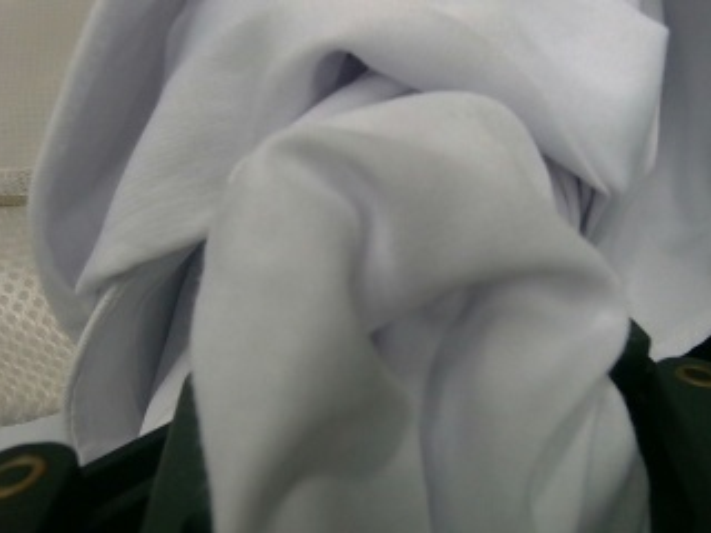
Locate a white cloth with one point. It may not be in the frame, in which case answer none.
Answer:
(401, 276)
